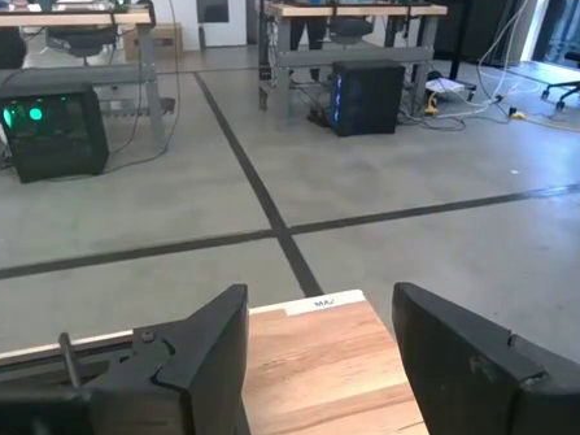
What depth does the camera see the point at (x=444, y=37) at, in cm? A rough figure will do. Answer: Estimated at 401 centimetres.
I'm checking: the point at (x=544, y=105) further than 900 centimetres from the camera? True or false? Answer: False
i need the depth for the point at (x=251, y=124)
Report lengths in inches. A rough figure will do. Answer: I'd say 134 inches.
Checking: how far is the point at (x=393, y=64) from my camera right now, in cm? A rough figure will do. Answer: I'd say 305 centimetres.
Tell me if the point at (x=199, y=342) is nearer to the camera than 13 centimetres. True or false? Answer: True
